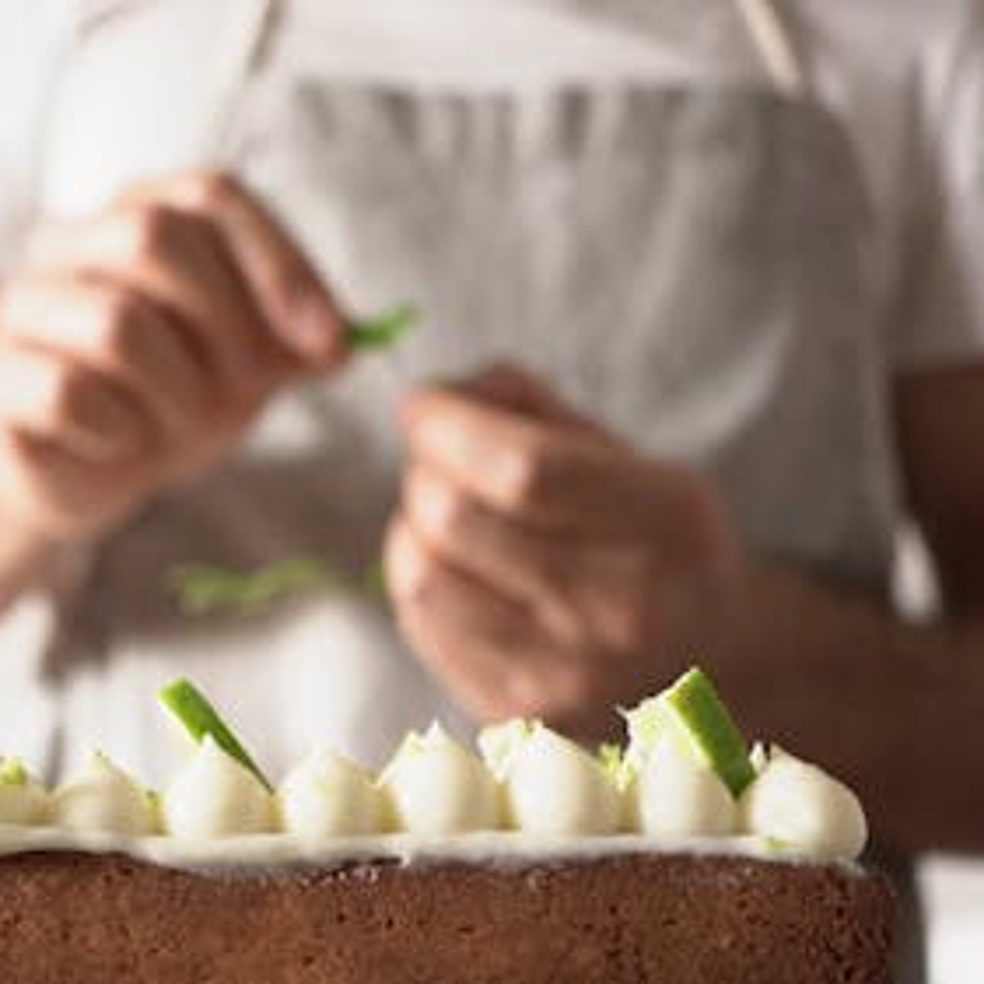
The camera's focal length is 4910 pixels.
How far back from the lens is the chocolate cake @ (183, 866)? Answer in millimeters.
It's roughly 854 mm from the lens.

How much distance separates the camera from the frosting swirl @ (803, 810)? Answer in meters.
Roughly 0.857 m from the viewpoint.

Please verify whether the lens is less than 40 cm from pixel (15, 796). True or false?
False

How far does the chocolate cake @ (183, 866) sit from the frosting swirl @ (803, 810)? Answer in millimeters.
It's about 109 mm.

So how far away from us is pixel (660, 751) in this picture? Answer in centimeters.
It's about 87.2 cm away.

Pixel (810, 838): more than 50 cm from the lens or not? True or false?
True

